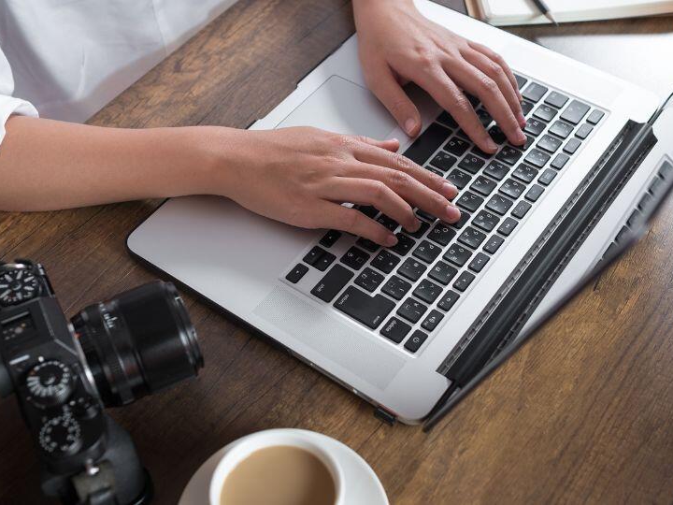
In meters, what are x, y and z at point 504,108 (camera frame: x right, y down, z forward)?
(0.16, -0.14, 0.71)

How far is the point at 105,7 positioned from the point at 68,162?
1.05 feet

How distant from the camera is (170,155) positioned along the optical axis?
66cm

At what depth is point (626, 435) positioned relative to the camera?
22.4 inches

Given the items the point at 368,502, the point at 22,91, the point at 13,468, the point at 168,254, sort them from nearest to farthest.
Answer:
the point at 368,502, the point at 13,468, the point at 168,254, the point at 22,91

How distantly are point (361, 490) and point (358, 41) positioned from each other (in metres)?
0.50

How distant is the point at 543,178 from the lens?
693mm

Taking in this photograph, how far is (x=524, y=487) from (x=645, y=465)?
0.30 feet

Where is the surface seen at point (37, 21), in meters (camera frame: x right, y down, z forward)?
(-0.34, -0.26, 0.85)

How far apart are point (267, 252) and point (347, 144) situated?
0.13m

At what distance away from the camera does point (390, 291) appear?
61 cm

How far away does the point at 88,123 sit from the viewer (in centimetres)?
74

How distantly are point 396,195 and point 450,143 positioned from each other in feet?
0.38

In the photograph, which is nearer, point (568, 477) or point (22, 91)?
point (568, 477)

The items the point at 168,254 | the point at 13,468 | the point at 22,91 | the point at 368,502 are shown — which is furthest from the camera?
the point at 22,91

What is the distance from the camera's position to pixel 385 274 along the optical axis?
623 millimetres

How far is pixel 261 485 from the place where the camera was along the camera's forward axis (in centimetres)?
45

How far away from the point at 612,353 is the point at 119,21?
2.22 feet

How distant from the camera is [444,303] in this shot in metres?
0.61

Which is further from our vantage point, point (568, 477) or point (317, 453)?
point (568, 477)

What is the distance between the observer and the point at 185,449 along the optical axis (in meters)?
0.55

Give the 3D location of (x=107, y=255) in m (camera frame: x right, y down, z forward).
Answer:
(-0.20, 0.00, 0.65)

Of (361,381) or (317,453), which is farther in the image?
(361,381)
